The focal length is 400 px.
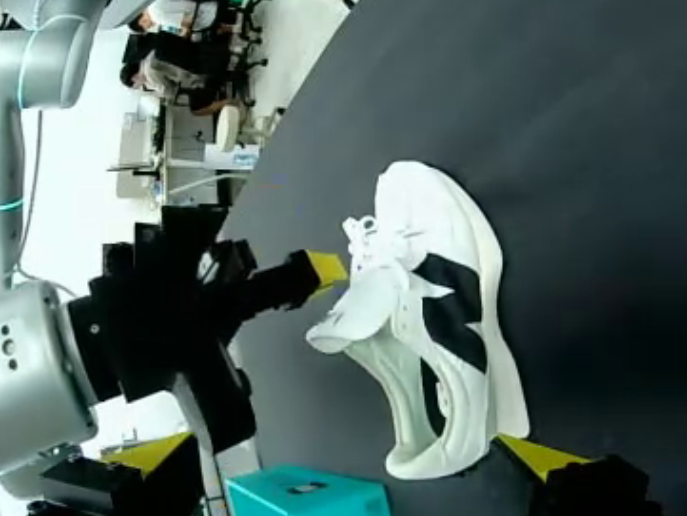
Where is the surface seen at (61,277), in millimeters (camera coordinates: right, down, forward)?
(-2306, 109, 2711)

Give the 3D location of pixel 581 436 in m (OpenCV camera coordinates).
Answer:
(0.188, 0.137, 0.253)

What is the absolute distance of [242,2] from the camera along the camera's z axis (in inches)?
137.05

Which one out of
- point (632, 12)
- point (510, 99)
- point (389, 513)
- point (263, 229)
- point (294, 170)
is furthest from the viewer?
point (263, 229)

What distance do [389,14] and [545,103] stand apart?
0.28 m

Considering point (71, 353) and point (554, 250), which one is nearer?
point (71, 353)

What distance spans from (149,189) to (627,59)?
11.954 ft

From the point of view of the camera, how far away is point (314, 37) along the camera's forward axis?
2.39 metres

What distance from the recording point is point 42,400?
143 millimetres

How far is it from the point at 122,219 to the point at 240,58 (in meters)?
1.86

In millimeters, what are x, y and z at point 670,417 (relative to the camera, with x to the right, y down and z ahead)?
(226, 104, 192)

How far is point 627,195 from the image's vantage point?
0.760ft

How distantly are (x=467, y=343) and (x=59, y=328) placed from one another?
27.5cm

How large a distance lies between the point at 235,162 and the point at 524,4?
291.8cm

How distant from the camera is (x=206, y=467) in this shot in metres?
2.75

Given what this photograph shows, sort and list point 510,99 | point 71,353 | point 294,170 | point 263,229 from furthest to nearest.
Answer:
point 263,229 → point 294,170 → point 510,99 → point 71,353

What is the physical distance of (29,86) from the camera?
394mm

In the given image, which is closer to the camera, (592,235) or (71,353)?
(71,353)

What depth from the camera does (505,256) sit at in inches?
13.01

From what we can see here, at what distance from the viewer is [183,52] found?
3166 millimetres

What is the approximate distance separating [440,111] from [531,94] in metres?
0.11

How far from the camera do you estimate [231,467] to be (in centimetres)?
284.1

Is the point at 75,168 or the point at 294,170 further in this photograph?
the point at 75,168
